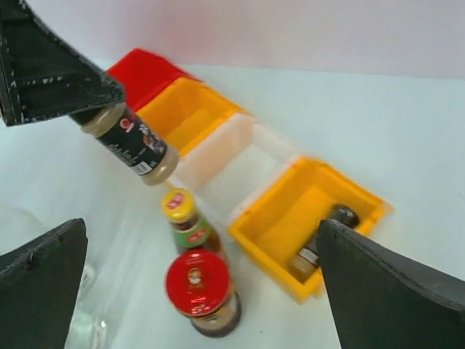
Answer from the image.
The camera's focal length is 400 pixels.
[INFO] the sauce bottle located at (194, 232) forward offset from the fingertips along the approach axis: 0.134 m
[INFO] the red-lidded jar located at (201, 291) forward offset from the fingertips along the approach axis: 0.080 m
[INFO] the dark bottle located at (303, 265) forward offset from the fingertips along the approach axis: 0.142 m
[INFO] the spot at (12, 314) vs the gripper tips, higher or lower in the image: lower
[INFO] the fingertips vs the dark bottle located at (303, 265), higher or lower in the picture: higher
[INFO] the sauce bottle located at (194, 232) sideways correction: left 0.009 m
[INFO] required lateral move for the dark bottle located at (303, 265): right
